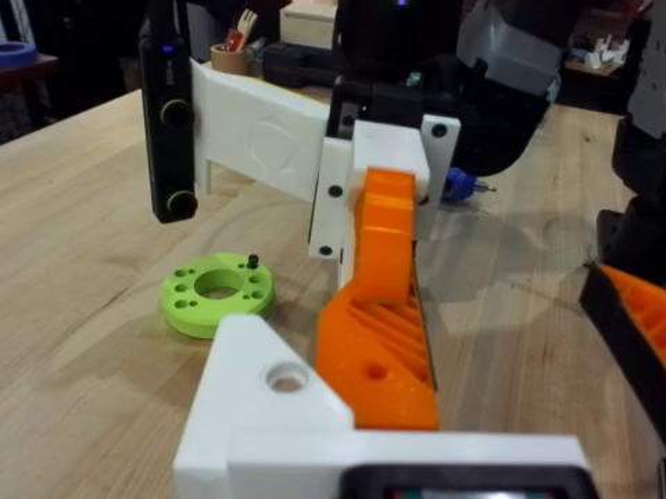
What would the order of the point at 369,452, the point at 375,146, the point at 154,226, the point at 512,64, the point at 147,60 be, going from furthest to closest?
the point at 154,226, the point at 512,64, the point at 147,60, the point at 375,146, the point at 369,452

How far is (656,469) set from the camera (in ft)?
1.014

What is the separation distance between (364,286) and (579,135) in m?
0.805

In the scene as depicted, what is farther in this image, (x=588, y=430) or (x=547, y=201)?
(x=547, y=201)

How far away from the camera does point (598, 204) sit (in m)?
0.600

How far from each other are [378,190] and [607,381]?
11.99 inches

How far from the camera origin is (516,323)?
415mm

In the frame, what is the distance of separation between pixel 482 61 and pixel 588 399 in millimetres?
245

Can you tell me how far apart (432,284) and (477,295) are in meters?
0.041

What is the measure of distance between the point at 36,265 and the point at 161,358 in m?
0.170

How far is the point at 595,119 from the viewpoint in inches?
34.29

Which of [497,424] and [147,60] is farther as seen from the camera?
[497,424]

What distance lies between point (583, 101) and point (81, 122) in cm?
159.0

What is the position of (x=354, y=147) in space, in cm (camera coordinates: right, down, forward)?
(0.8, -3.9, 19.5)

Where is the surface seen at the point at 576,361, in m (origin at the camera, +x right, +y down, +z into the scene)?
(0.189, 0.087, 0.384)

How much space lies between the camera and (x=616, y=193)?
2.058ft

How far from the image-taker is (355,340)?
0.331 feet

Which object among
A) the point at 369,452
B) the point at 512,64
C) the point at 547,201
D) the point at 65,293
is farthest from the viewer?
the point at 547,201

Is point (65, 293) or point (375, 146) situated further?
point (65, 293)

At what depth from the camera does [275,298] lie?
419mm

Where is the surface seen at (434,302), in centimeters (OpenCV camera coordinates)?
(8.8, 4.6, 43.1)

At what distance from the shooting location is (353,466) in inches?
2.56

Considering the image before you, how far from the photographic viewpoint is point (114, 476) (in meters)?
0.293
